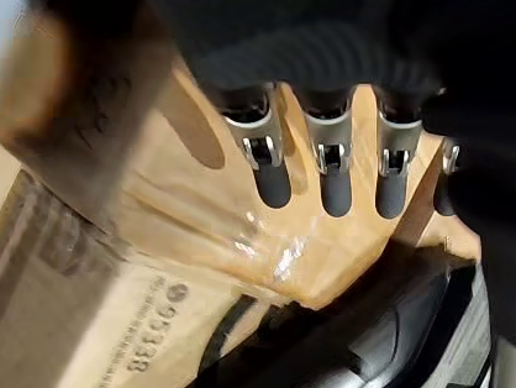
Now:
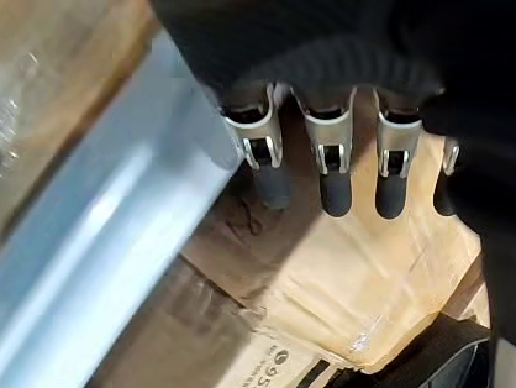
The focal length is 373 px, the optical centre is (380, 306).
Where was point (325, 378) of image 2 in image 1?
[256, 317]
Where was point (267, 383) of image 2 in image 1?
[166, 327]
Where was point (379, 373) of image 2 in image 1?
[329, 309]
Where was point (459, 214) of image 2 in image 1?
on the gripper
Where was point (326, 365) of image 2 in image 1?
[251, 300]
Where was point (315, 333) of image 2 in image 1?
[211, 255]
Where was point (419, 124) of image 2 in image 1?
on the gripper
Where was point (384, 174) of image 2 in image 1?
on the gripper
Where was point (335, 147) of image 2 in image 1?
on the gripper
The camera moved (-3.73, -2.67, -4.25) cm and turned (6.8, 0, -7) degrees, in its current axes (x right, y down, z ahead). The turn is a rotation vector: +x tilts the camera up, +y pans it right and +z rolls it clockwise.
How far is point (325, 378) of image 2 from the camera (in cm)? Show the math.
Match in image 1: (256, 317)
Lens distortion: small
Corrected for the turn = (256, 317) rotated by (-6.8, 0, 7) degrees = (252, 346)
Parallax in x = 252 - 325 = -73 px
Pixels from centre = 252 - 380 = -128 px
Depth = (focal length * move right - pixels from centre * move ahead) / parallax = (373 * (-3.73) - (-128) * (-4.25)) / (-73) = (-1391.29 - 544) / (-73) = -1935.29 / (-73) = 26.5 cm
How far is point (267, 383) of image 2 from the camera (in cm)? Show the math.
Match in image 1: (166, 327)
Lens distortion: small
Corrected for the turn = (166, 327) rotated by (-6.8, 0, 7) degrees = (160, 345)
Parallax in x = 160 - 267 = -107 px
Pixels from centre = 160 - 380 = -220 px
Depth = (focal length * move right - pixels from centre * move ahead) / parallax = (373 * (-3.73) - (-220) * (-4.25)) / (-107) = (-1391.29 - 935) / (-107) = -2326.29 / (-107) = 21.7 cm
